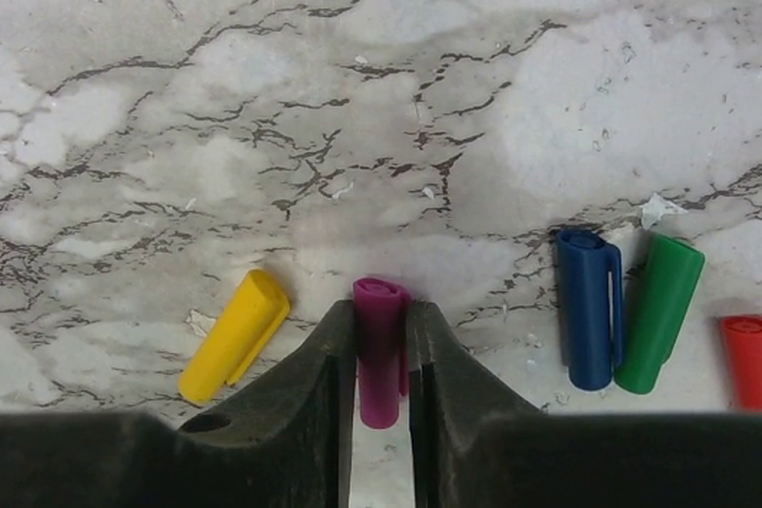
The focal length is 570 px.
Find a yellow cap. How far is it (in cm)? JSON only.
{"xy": [256, 312], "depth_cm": 14.2}
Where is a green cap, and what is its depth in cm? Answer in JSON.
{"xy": [673, 264], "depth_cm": 13.4}
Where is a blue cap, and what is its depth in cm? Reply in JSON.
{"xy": [587, 260], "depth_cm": 13.3}
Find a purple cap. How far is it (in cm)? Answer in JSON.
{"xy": [381, 300], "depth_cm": 14.0}
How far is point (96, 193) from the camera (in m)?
0.145
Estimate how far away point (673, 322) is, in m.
0.139
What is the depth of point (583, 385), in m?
0.146
